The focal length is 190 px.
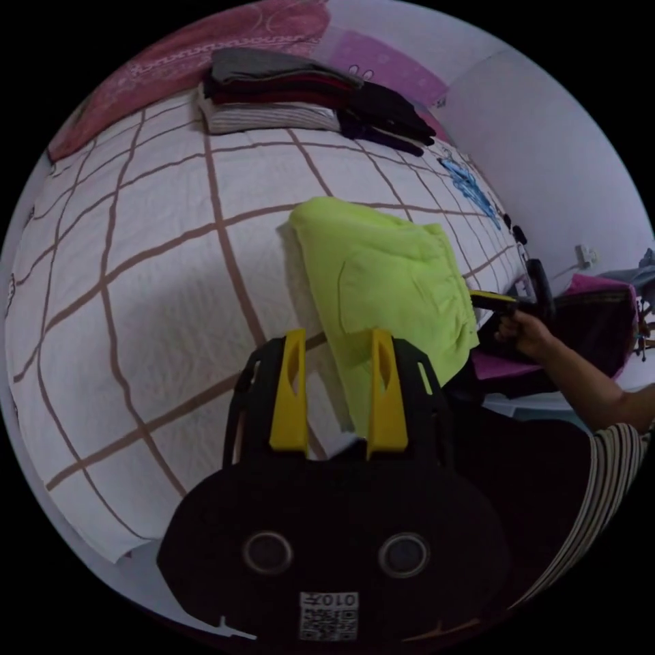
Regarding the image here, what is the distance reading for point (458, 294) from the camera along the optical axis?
0.299 m

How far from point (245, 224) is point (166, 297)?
0.478ft

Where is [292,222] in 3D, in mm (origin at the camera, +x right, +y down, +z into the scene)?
(-50, -144, 217)

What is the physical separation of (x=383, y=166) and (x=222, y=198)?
0.417 m

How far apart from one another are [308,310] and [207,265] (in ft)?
0.471

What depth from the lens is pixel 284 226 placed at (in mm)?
249

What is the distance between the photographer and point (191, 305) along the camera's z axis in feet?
0.624

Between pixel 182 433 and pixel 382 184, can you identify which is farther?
pixel 382 184

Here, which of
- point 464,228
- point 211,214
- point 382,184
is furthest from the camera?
point 464,228

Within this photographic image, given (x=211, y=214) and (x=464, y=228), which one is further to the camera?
(x=464, y=228)

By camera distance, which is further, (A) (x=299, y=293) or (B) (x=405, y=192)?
(B) (x=405, y=192)

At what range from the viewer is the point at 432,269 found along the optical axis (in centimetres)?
27.3

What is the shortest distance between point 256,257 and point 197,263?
0.078 m

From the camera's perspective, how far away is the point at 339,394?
0.245 metres

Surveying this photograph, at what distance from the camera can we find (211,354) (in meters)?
0.193

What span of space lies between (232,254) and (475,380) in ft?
3.535

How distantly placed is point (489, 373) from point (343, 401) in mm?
830

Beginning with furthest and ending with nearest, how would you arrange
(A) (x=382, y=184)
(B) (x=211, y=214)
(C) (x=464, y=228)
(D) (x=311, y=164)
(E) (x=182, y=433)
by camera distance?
1. (C) (x=464, y=228)
2. (A) (x=382, y=184)
3. (D) (x=311, y=164)
4. (B) (x=211, y=214)
5. (E) (x=182, y=433)

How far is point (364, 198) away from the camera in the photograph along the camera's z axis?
12.74 inches

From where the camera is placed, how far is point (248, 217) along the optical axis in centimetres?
23.1

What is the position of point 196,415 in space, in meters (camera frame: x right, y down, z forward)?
(-0.153, 0.092, 0.175)

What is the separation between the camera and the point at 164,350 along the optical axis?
17.1 cm

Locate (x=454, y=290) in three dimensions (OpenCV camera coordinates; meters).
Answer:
(0.222, -0.079, 0.296)
